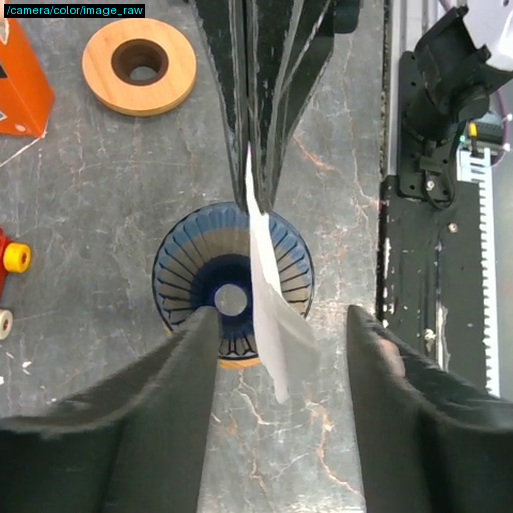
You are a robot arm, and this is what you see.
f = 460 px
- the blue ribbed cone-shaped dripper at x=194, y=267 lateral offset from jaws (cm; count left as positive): 5.8
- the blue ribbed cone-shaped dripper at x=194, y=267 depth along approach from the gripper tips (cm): 11.1
